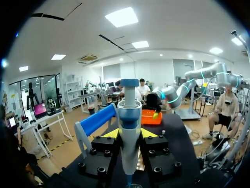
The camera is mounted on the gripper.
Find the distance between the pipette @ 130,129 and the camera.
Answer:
0.08 metres.
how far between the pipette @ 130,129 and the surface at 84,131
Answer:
0.29 metres.
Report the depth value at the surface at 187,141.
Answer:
0.41 metres.
